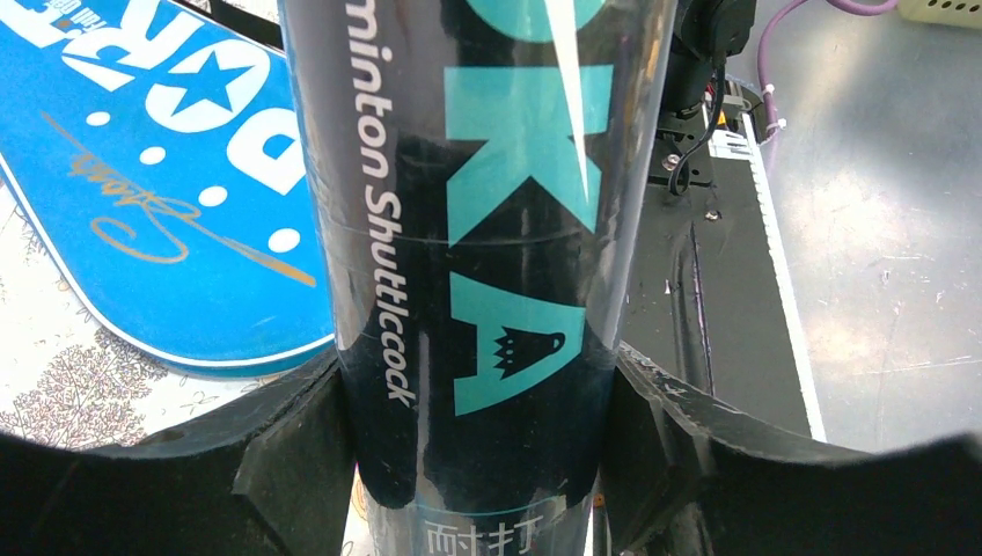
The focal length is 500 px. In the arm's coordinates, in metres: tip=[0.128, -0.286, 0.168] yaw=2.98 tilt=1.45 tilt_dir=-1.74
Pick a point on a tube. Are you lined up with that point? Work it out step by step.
Tube: pixel (475, 101)
Going straight down, the gripper lands at: (474, 465)
Offset right in the picture: about -0.005 m
Offset up in the picture: about -0.012 m (measured parallel to the ground, though from here the point appears above the landing spot)
Picture right, in the arm's axes = (cos(yaw), sin(yaw)) = (cos(2.98), sin(2.98)) = (-0.987, 0.161)
Picture up, in the arm's axes = (-sin(yaw), cos(yaw)) = (-0.161, -0.987)
Move = offset right * picture right + offset up * picture up = -0.005 * (-0.987, 0.161) + (-0.012) * (-0.161, -0.987) = (0.007, 0.011) m
Goal = tip + move = (0.128, -0.286) + (0.007, 0.011) = (0.135, -0.275) m
Length of the move = sqrt(0.007^2 + 0.011^2) = 0.013 m
Lined up (within 0.02 m)? 0.013 < 0.02, so yes
